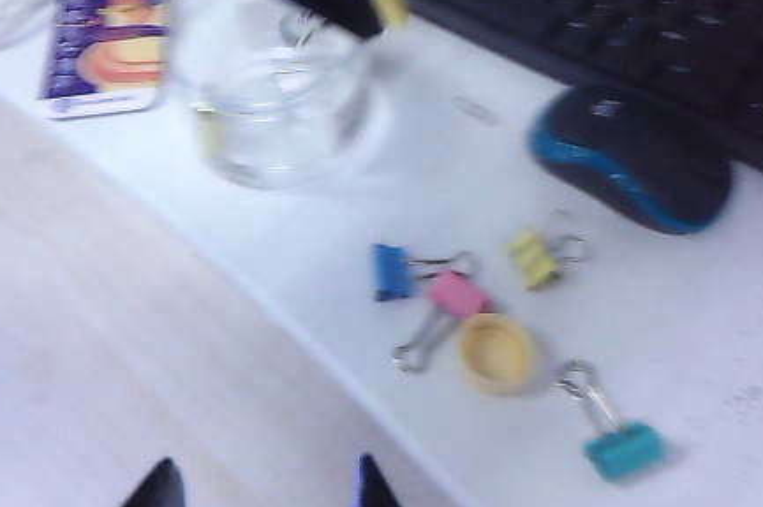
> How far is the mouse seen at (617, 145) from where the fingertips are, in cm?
roughly 30.9 cm
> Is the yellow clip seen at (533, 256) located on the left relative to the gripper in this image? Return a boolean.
false
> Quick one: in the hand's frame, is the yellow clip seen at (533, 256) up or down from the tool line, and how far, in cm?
down by 14.9 cm
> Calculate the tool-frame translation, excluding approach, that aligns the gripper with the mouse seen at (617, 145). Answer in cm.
right by 12.8 cm, down by 10.8 cm
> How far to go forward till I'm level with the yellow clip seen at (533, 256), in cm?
roughly 22.9 cm
